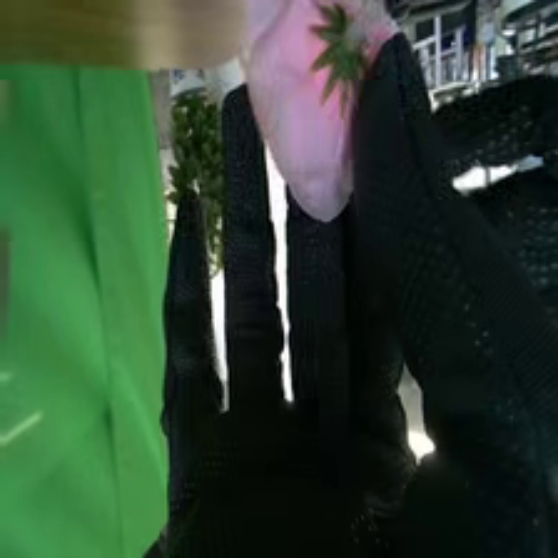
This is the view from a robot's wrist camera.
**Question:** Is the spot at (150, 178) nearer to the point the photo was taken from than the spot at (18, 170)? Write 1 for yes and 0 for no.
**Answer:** 0

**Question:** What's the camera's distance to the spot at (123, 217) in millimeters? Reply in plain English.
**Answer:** 1161 millimetres, roughly.

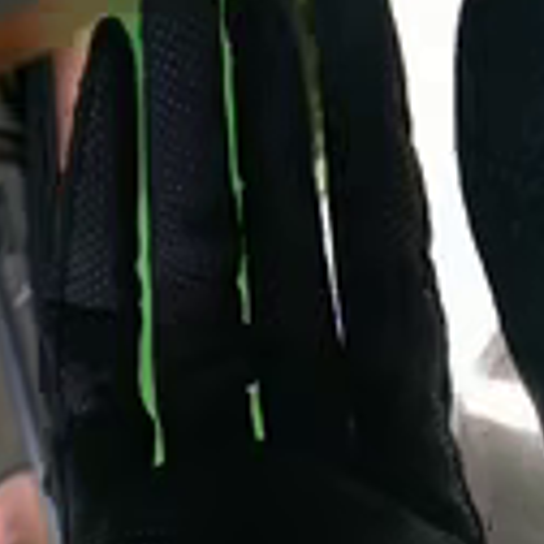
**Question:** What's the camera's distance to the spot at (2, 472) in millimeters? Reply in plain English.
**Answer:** 705 millimetres, roughly.

